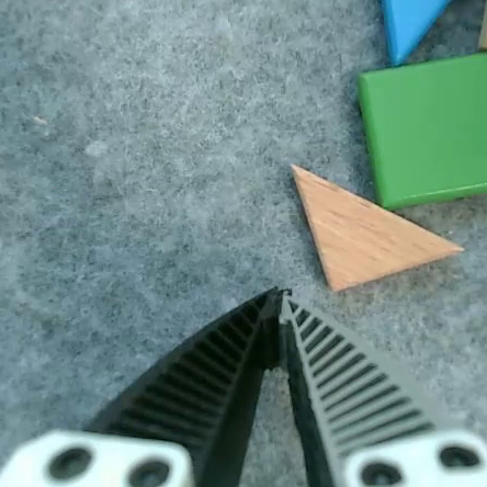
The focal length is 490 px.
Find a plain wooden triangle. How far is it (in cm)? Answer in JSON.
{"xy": [367, 235], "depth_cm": 12.6}
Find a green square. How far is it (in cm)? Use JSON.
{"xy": [438, 129], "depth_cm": 12.6}
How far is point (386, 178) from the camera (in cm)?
12.6
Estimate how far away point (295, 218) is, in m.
0.136
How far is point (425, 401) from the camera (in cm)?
8.4
